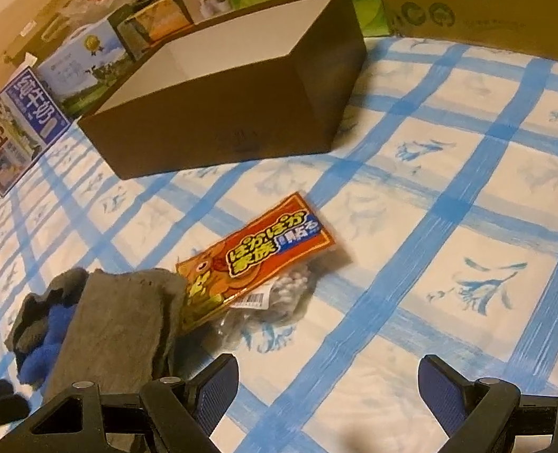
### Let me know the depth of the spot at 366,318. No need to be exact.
11 inches

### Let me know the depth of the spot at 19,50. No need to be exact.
48 inches

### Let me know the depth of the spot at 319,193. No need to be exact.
15 inches

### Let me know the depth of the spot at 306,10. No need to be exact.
20 inches

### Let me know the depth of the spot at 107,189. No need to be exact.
23 inches

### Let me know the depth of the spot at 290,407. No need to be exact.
10 inches

